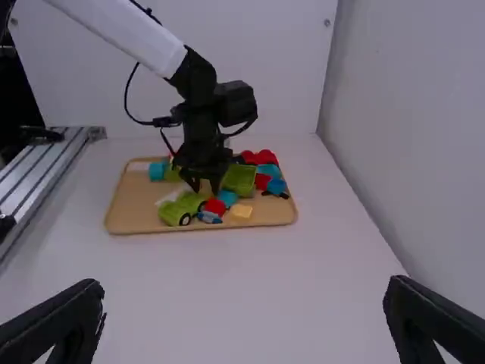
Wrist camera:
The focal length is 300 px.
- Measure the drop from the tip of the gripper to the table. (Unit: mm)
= 324
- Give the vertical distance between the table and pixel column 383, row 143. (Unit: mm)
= 134
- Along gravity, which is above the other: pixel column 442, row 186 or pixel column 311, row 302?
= pixel column 442, row 186
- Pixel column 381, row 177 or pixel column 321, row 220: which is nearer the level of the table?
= pixel column 321, row 220
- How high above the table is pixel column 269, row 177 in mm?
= 30
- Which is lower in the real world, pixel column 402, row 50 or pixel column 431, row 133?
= pixel column 431, row 133
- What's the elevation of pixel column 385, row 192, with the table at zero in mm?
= 53
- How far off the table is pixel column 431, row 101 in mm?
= 250
